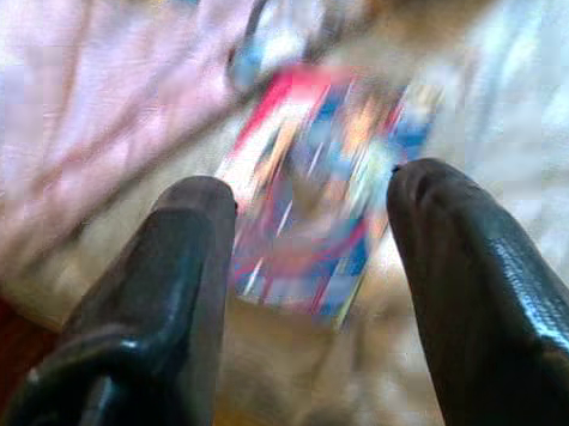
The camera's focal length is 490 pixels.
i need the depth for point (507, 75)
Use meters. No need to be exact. 0.42 meters
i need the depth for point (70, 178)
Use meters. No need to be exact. 0.44 meters
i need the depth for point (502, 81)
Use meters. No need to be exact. 0.42 meters
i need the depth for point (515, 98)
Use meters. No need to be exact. 0.41 meters
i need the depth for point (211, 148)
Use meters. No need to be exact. 0.44 meters
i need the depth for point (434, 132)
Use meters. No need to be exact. 0.40 meters
